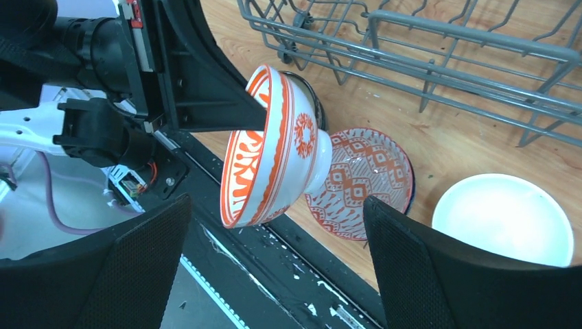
(1) What's the camera depth reading for the plain white bowl @ (497, 212)?
A: 23.7in
B: 44.8in
C: 12.6in
D: 84.6in
Solution: C
(2) Where is the plain white bowl @ (497, 212) left-right relative to the gripper fingers, and how far?
A: 9.2in to the right
B: 9.2in to the left
Solution: A
(3) Determine the left-right offset of the red geometric-patterned bowl @ (370, 171) from the fingertips.
A: 4.0in to the right
B: 4.0in to the left
Solution: A
(4) How far must I push the gripper forward so the fingertips line up with the red geometric-patterned bowl @ (370, 171)?
A: 5.3in
B: 17.0in
C: 9.5in
Solution: A
